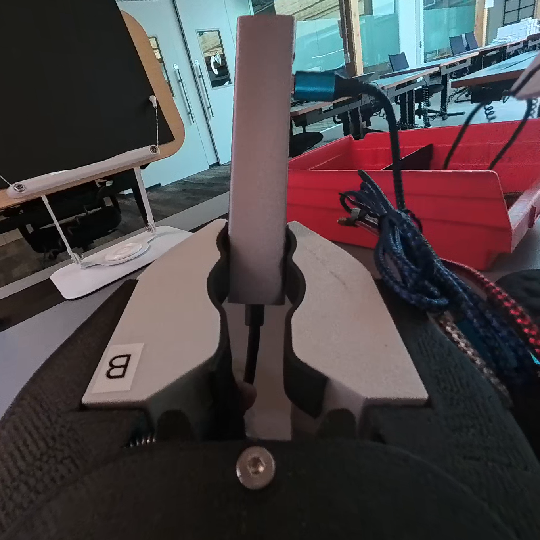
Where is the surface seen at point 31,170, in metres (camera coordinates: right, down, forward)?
(-0.321, -0.137, 0.406)

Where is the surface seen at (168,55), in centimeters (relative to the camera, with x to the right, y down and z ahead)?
(-149.9, -318.4, 438.4)

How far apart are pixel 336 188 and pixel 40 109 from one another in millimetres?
414

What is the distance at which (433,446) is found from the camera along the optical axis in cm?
5.9

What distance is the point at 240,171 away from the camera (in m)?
0.110

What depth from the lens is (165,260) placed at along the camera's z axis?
0.365ft

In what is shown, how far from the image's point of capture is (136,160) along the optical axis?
1.559 ft

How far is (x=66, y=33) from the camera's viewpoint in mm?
424

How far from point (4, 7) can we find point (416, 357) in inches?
24.29

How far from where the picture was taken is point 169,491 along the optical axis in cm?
4.9

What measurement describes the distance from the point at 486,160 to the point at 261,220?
45.4cm

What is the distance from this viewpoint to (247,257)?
0.113 meters

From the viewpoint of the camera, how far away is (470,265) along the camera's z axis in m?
0.325

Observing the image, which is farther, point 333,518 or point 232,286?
point 232,286

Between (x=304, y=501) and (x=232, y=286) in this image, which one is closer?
(x=304, y=501)

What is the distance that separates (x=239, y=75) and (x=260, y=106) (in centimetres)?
1.4

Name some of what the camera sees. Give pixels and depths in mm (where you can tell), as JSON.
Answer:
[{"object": "black cable", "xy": [460, 137]}, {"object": "blue usb-c plug", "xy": [315, 86], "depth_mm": 119}, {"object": "red bin", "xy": [455, 197], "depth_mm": 291}, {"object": "grey hub", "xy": [262, 135], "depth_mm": 107}, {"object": "white stand", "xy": [109, 259], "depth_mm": 529}, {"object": "striped cable", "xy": [521, 328]}]
